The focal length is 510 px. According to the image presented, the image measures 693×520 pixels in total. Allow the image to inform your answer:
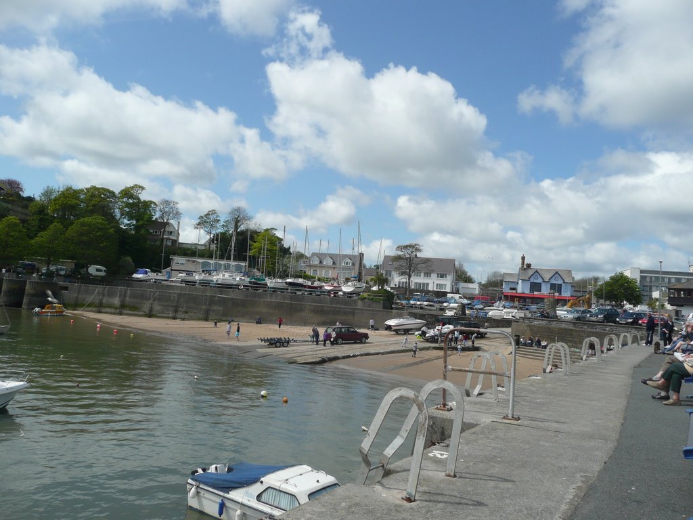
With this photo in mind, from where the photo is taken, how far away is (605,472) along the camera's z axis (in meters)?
6.00

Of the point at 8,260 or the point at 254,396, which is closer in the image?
the point at 254,396

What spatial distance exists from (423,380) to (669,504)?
24452mm

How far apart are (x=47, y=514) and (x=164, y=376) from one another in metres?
15.1

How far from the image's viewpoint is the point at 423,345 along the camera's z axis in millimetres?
43531

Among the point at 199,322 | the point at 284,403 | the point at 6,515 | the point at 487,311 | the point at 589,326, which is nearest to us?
the point at 6,515

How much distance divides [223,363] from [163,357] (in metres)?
3.92

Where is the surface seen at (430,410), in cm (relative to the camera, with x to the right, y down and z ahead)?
(138, 247, 844)

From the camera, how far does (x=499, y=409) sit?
9.38 m

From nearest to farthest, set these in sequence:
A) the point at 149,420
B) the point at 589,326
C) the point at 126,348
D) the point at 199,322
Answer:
the point at 149,420 → the point at 126,348 → the point at 589,326 → the point at 199,322

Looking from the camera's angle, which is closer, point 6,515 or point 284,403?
point 6,515

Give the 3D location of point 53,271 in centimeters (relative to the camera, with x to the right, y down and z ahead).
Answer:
(-4340, 175, 7619)

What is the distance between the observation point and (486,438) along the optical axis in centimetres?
722

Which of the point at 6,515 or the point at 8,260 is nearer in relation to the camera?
the point at 6,515

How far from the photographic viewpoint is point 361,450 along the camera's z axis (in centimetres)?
505

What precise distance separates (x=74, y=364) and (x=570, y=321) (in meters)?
44.0

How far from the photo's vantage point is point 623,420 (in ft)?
29.8

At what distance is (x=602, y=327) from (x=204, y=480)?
146 feet

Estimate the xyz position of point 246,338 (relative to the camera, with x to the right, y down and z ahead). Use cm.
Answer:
(-887, 695, 4578)

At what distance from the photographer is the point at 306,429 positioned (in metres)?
16.4

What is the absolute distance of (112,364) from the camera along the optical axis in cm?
2717

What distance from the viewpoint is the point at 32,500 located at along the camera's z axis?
10484mm

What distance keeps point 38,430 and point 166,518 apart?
7.21 m
